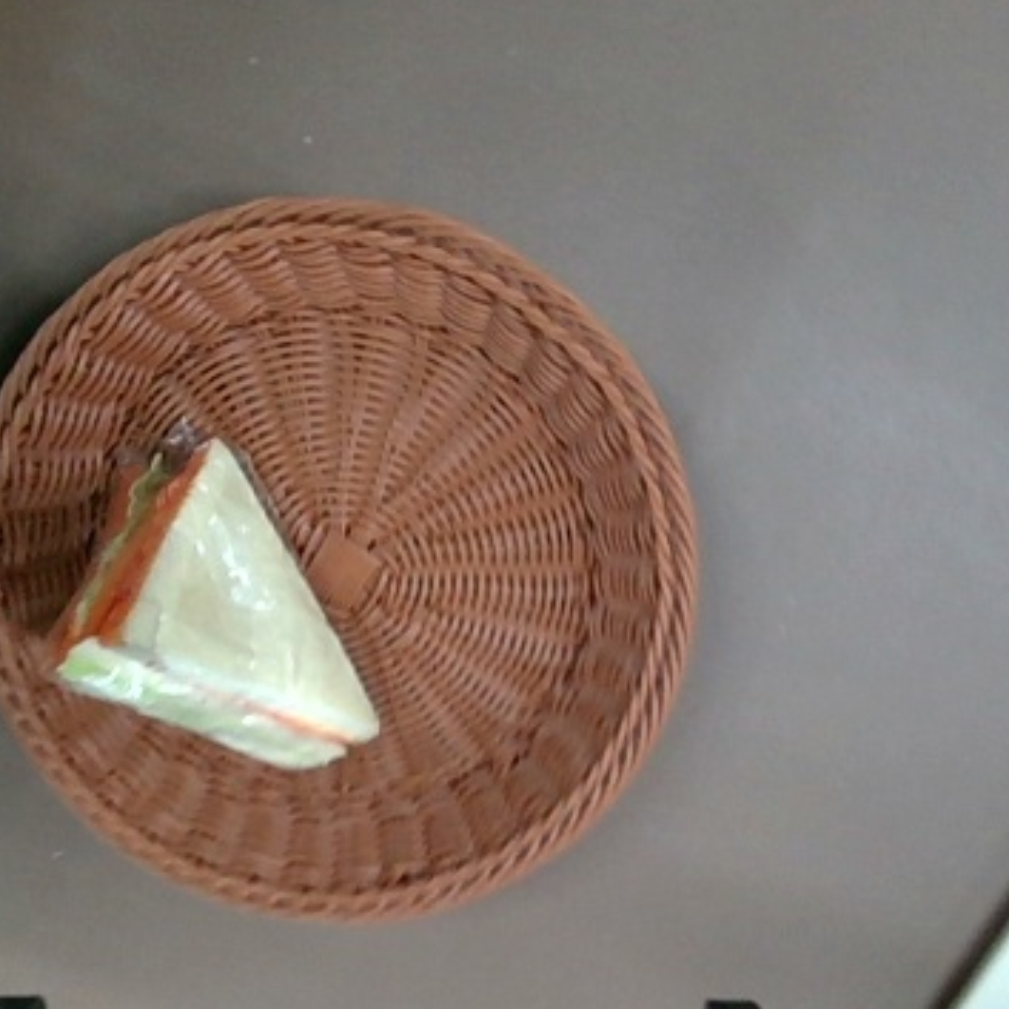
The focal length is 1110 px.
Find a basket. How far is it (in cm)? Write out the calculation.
Position in the image: (517, 534)
Endpoints: (330, 200), (330, 916)
Size in pixels = 916 - 200 = 716 px
True size ≈ 29.0 cm
Distance from the camera = focal length · true size / size in pixels = 1110 · 29.0 / 716 = 45.0 cm
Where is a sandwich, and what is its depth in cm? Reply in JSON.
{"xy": [218, 622], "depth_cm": 40.5}
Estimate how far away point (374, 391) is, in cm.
45.7
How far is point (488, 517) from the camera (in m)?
0.471
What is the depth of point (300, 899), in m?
0.481
